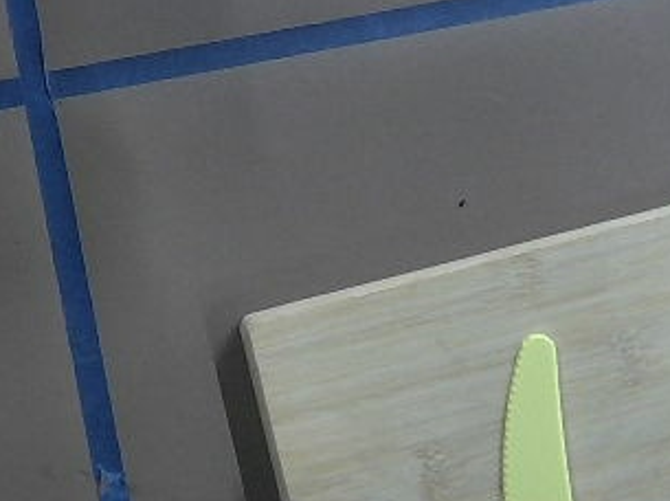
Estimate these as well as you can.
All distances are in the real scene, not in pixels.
Can you estimate how far the point at <119, 132> is from the point at <7, 359>? Round it. Approximately 0.08 m.
I'd like the distance from the camera to the point at <1, 34>. Round it. Approximately 0.33 m.
How far is the point at <561, 207> to the point at <211, 234>? Round it. Approximately 0.12 m.
I'd like to know the distance between the point at <1, 34> and the point at <45, 466>. Round it. Approximately 0.14 m.
From the camera, how far is the point at <119, 132>? Round it. Approximately 0.34 m.
Does the gap between the lens and the point at <653, 293> exceed 0.7 m? Answer yes or no. No.
